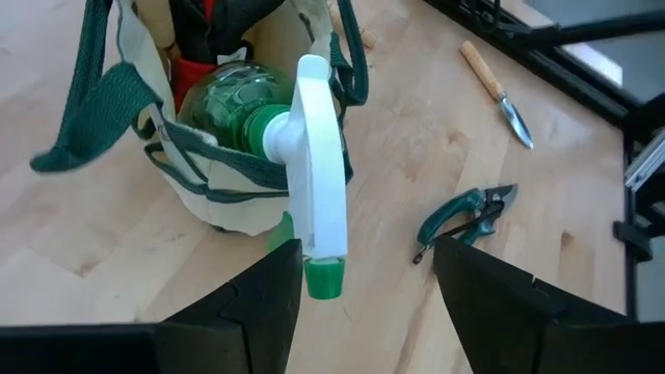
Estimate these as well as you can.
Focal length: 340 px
Is the sprayer seen at (302, 156) nearer than 300 millimetres to the camera or not?
yep

Not the pixel distance, the real one: how far is the spot at pixel (434, 83) from the sprayer seen at (302, 156)?
353 millimetres

Depth reading at the spot at pixel (434, 83)?
427 millimetres

If I drew a straight line from the spot at pixel (328, 177) to the spot at pixel (517, 300), how long would it be?
72 millimetres

Measure how far the spot at pixel (442, 349) and the spot at pixel (389, 108) are from each other.
251 millimetres

Check the photo: how much farther is the spot at pixel (389, 108) than the spot at pixel (328, 177)?
264 millimetres

